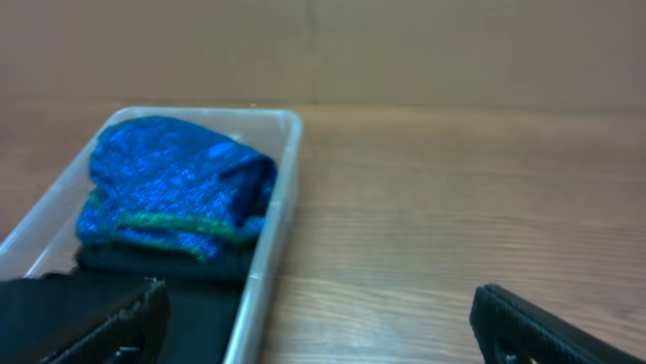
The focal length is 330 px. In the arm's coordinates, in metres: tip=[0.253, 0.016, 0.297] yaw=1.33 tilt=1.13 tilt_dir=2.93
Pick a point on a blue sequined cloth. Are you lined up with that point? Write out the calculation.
Blue sequined cloth: at (178, 198)
Spot straight below the gripper: below the image
Gap right in the image ≈ -0.157 m
Gap up in the image ≈ 0.165 m
Image right, in the arm's axes = (cos(yaw), sin(yaw)) = (cos(1.33), sin(1.33)) = (0.238, 0.971)
Image up, in the arm's axes = (-sin(yaw), cos(yaw)) = (-0.971, 0.238)
Move = gap right × image right + gap up × image up = -0.157 × (0.238, 0.971) + 0.165 × (-0.971, 0.238) = (-0.198, -0.113) m
Goal = tip + move = (0.253, 0.016) + (-0.198, -0.113) = (0.055, -0.097) m
Length of the move = √((-0.198)² + (-0.113)²) = 0.228 m
Lined up (within 0.02 m)? 0.228 ≥ 0.02, so no
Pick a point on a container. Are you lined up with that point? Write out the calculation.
Container: at (38, 247)
Spot straight below the gripper: below the image
Gap right in the image ≈ -0.325 m
Gap up in the image ≈ 0.137 m
Image right, in the arm's axes = (cos(yaw), sin(yaw)) = (cos(1.33), sin(1.33)) = (0.238, 0.971)
Image up, in the arm's axes = (-sin(yaw), cos(yaw)) = (-0.971, 0.238)
Move = gap right × image right + gap up × image up = -0.325 × (0.238, 0.971) + 0.137 × (-0.971, 0.238) = (-0.210, -0.283) m
Goal = tip + move = (0.253, 0.016) + (-0.210, -0.283) = (0.043, -0.267) m
Length of the move = √((-0.210)² + (-0.283)²) = 0.352 m
Lined up (within 0.02 m)? 0.352 ≥ 0.02, so no
